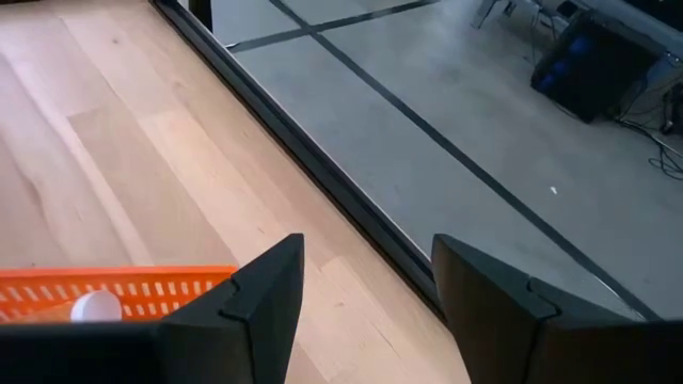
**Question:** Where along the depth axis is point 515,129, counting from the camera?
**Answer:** Depth: 1.95 metres.

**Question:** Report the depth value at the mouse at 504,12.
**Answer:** I can't spot any mouse.

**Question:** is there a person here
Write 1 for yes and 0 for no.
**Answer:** 0

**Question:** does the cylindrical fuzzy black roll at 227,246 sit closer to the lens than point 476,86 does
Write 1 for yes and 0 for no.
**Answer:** I'd need a view that shows the cylindrical fuzzy black roll, and this one doesn't.

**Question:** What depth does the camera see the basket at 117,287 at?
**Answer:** 0.19 metres from the camera.

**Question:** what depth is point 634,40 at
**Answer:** Depth: 1.84 metres.

